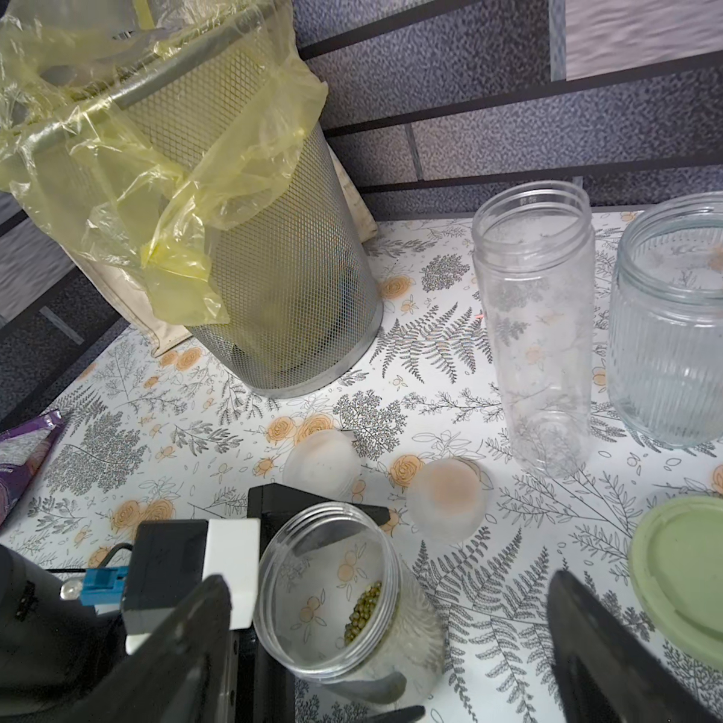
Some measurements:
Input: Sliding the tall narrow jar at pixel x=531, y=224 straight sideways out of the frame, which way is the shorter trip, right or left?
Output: Right.
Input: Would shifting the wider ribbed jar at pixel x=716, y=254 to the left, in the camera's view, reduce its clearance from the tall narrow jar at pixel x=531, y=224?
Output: Yes.
